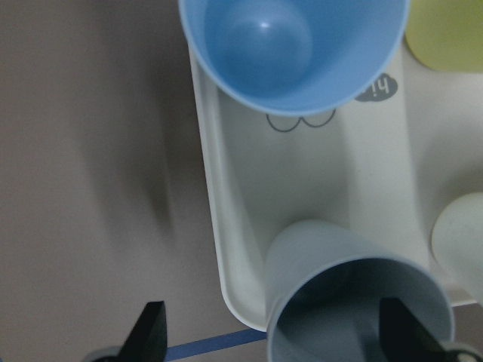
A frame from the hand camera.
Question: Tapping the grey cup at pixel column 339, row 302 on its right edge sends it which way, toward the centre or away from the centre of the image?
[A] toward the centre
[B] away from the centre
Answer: A

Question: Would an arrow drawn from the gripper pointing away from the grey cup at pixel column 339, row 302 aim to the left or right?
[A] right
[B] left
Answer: B

